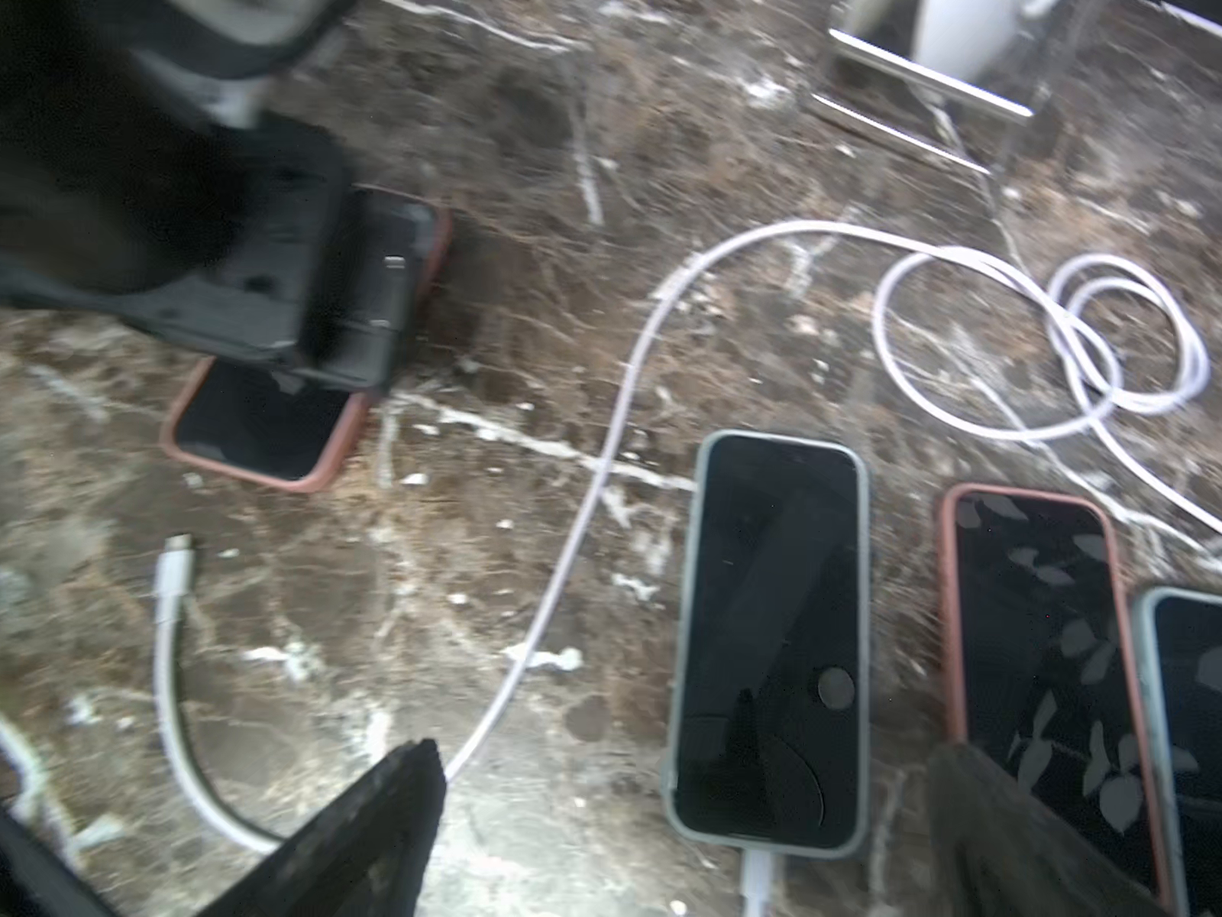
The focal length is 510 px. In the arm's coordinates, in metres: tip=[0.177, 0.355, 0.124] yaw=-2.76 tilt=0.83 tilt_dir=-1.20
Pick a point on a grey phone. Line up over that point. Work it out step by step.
Grey phone: pixel (776, 634)
Going straight down, the gripper lands at: (674, 722)
Error right in the picture ≈ 0.039 m
Error up in the picture ≈ 0.030 m
Picture right, in the arm's axes = (cos(yaw), sin(yaw)) = (cos(-2.76), sin(-2.76)) = (-0.928, -0.372)
Picture up, in the arm's axes = (-sin(yaw), cos(yaw)) = (0.372, -0.928)
Move = error right * picture right + error up * picture up = 0.039 * (-0.928, -0.372) + 0.030 * (0.372, -0.928) = (-0.025, -0.042) m
New position = tip + move = (0.177, 0.355) + (-0.025, -0.042) = (0.152, 0.313) m
Length of the move = sqrt((-0.025)^2 + (-0.042)^2) = 0.049 m
Lined up already (within 0.02 m)? 0.049 >= 0.02, so no
